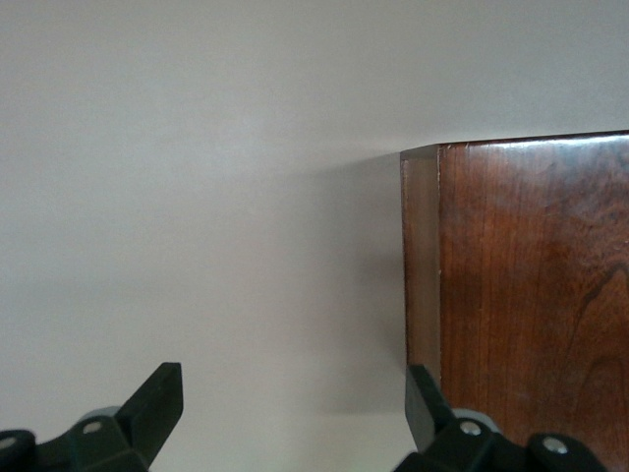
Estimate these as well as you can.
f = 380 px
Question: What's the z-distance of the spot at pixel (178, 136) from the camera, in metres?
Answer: It's roughly 0.548 metres from the lens.

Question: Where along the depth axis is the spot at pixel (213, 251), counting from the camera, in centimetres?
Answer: About 57.7 centimetres from the camera.

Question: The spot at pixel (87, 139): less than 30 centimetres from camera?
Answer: No.

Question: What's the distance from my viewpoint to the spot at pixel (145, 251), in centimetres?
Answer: It's roughly 58.4 centimetres from the lens.

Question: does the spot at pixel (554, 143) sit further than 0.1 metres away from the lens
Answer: Yes.

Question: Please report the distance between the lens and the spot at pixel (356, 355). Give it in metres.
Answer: Its depth is about 0.594 metres.

